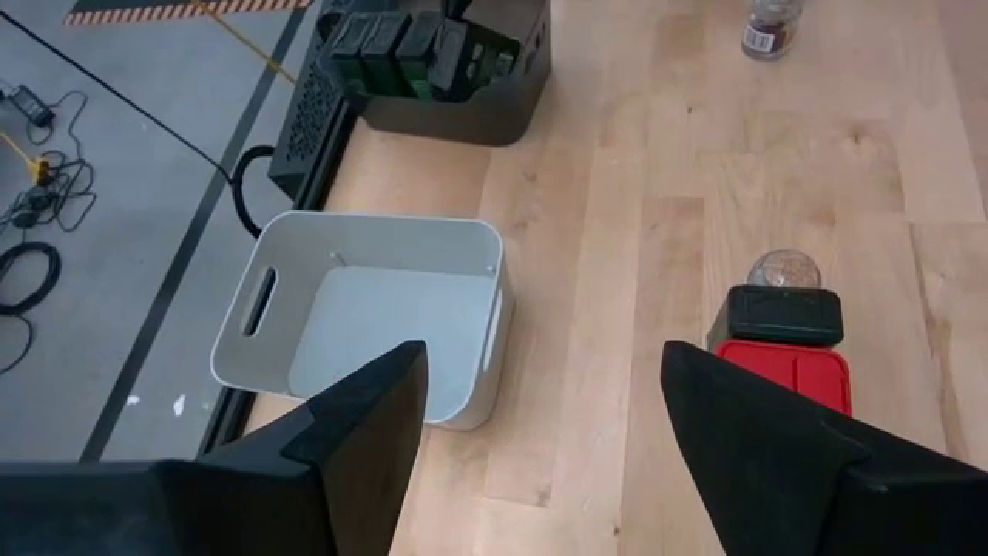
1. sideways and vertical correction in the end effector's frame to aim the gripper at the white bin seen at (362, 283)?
Aligning the claw with the white bin seen at (362, 283) in the tool frame takes 13.0 cm left and 9.4 cm down.
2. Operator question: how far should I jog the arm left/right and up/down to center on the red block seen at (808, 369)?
The alignment correction needed for the red block seen at (808, 369) in the gripper's frame is 15.1 cm right and 7.5 cm down.
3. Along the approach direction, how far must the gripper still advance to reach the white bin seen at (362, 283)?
To be level with the white bin seen at (362, 283), the gripper must still advance 31.2 cm.
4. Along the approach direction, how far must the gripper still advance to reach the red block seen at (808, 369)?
Along where the gripper points, the separation between its tips and the red block seen at (808, 369) is 13.1 cm.
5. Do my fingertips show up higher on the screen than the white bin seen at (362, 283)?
No.
